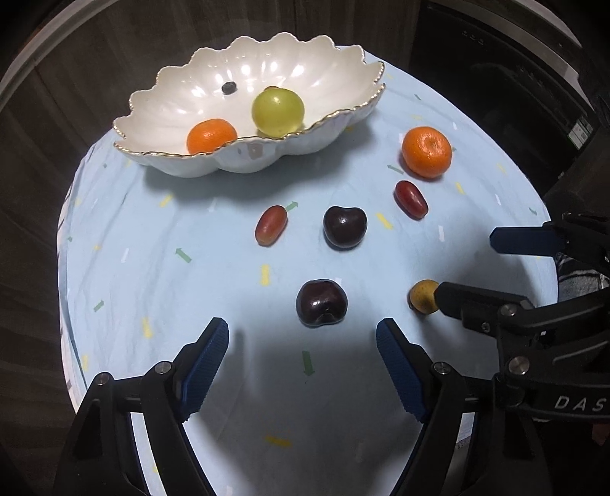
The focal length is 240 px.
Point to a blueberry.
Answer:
(229, 88)

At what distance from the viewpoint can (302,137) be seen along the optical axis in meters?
0.136

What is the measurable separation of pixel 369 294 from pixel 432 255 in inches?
2.35

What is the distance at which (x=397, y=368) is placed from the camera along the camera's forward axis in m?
0.086

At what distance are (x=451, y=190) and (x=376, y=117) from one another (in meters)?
0.118

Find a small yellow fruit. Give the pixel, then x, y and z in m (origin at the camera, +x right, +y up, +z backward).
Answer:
[423,297], at (0.076, -0.023, -0.131)

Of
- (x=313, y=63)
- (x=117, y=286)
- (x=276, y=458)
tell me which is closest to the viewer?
(x=276, y=458)

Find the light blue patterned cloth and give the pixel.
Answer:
[229, 290]

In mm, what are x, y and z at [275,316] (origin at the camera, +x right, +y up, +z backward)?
(-17, -36, -146)

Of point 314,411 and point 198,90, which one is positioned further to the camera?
point 198,90

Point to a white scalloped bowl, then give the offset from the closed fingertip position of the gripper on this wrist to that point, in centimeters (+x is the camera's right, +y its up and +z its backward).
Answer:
[183, 160], offset (-7.8, 10.0, 0.0)

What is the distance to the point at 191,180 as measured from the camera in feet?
0.638

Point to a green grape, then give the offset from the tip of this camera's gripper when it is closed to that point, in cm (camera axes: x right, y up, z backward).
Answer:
[277, 110], offset (-2.0, 16.0, -3.8)

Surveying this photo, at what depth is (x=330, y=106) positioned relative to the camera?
0.217m

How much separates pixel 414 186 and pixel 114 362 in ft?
0.922

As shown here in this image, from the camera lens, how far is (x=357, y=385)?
126mm

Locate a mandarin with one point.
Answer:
(211, 136)

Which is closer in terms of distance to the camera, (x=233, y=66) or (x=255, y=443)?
(x=255, y=443)

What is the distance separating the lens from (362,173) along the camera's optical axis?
7.45 inches

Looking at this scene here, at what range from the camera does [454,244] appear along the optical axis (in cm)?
15.9

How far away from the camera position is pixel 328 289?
13.2 centimetres

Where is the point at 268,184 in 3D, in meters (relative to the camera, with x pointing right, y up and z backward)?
(-0.028, 0.062, -0.188)

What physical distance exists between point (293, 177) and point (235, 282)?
0.099 metres
